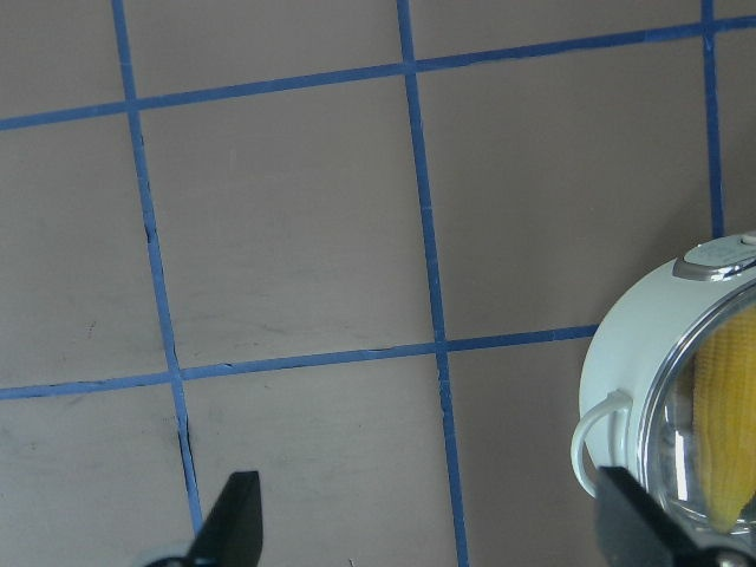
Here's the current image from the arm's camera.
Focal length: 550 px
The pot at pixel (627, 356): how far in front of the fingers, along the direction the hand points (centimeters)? 21.7 centimeters from the fingertips.
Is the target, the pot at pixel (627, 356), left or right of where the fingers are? right
